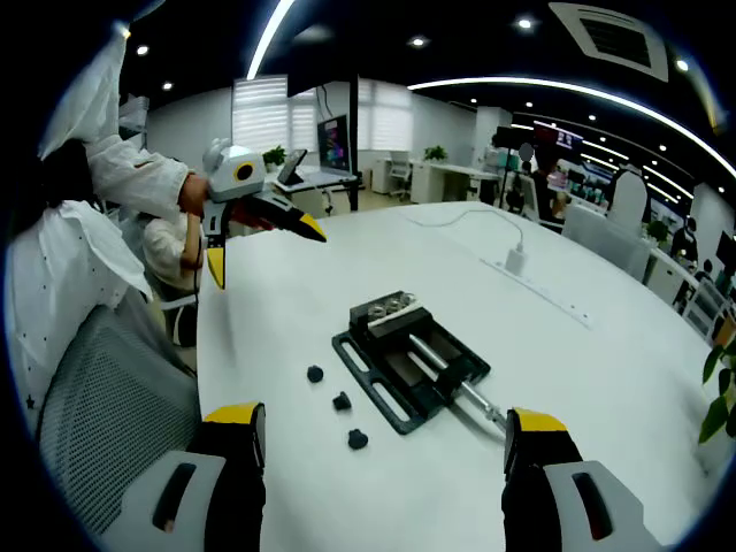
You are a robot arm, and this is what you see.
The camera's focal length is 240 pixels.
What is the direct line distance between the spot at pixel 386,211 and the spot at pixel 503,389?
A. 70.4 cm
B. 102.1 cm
A
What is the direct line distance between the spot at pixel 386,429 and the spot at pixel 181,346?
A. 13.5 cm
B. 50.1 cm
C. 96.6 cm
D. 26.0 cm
C
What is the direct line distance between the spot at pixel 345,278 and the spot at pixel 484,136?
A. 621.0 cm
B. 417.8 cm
A
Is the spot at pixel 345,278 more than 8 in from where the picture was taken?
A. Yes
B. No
A
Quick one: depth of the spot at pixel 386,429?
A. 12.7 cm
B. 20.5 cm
B
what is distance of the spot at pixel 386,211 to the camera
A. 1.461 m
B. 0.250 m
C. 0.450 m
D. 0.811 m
D
